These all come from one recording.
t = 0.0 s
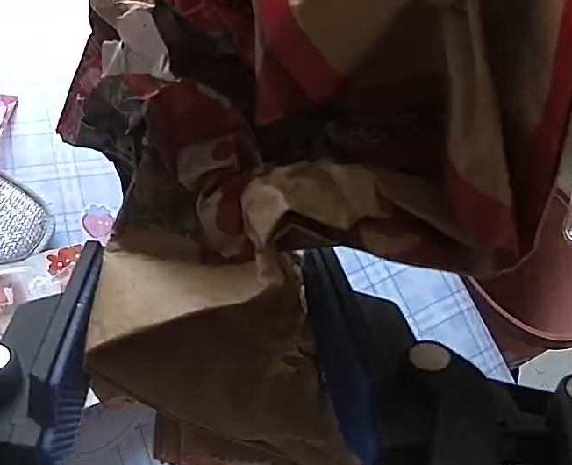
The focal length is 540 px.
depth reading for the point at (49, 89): 43.8 cm.
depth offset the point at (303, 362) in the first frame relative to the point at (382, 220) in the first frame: 2.0 cm.
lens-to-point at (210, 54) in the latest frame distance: 9.2 cm.
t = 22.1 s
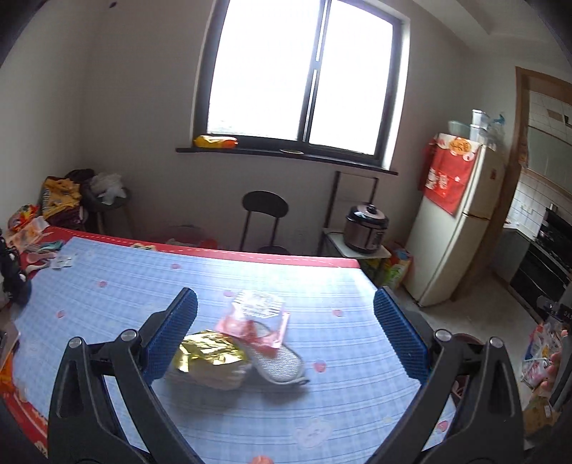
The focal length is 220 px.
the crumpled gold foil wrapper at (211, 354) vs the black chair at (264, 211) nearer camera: The crumpled gold foil wrapper.
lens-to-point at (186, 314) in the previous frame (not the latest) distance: 8.8 cm.
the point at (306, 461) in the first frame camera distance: 10.0 cm.
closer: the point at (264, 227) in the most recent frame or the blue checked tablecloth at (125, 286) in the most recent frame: The blue checked tablecloth at (125, 286) in the most recent frame.
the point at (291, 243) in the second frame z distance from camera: 164.5 cm.
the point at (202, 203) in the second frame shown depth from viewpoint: 132.9 cm.
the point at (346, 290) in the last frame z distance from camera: 56.8 cm.
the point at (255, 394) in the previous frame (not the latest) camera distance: 9.6 cm.
